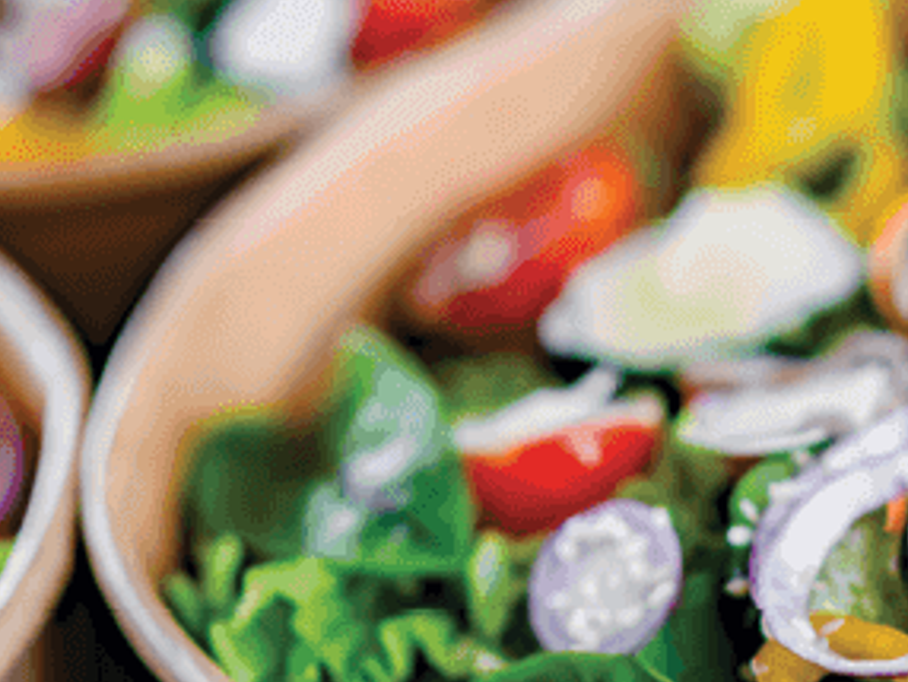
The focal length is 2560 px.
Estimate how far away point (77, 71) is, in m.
0.351
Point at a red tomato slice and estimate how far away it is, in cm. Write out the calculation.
Location: (528, 245)
Edges: (417, 321), (633, 166)
Size in the image = √((633 - 417)² + (321 - 166)²) = 266 px
Physical size ≈ 3.2 cm
Depth = focal length · physical size / size in the image = 2560 · 3.2 / 266 = 30.8 cm
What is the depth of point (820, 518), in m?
0.245
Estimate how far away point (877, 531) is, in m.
0.246
